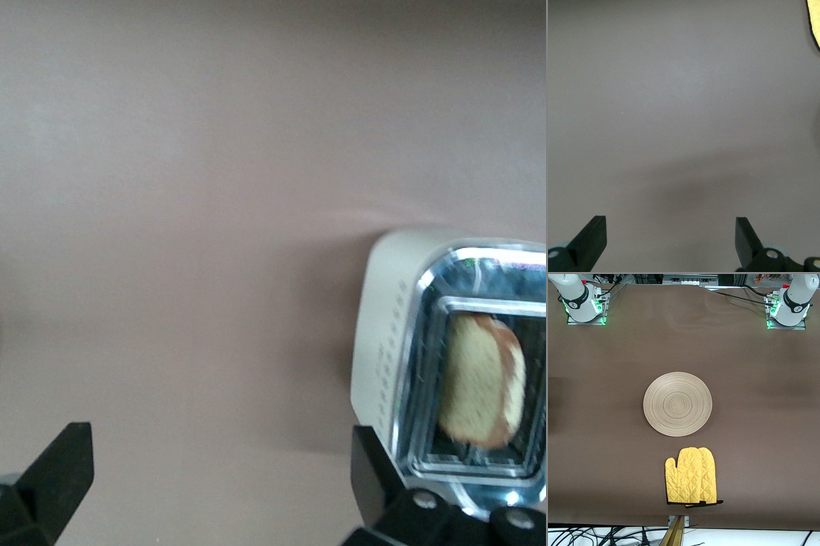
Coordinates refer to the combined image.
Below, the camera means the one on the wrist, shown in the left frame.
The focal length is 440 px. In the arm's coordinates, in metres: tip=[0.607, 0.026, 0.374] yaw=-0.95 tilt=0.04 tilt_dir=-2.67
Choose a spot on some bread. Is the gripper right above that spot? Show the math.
Bread: pixel (480, 379)
Spot straight below the gripper: (245, 276)
Error right in the image ≈ 0.194 m
Error up in the image ≈ -0.057 m
Image right, in the arm's axes = (cos(yaw), sin(yaw)) = (cos(-0.95), sin(-0.95)) = (0.582, -0.813)
Image up, in the arm's axes = (-sin(yaw), cos(yaw)) = (0.813, 0.582)
Move = error right × image right + error up × image up = 0.194 × (0.582, -0.813) + (-0.057) × (0.813, 0.582) = (0.067, -0.191) m
New position = tip + move = (0.607, 0.026) + (0.067, -0.191) = (0.674, -0.165) m
Length of the move = √(0.067² + (-0.191)²) = 0.202 m
Lined up (within 0.02 m)? 0.202 ≥ 0.02, so no
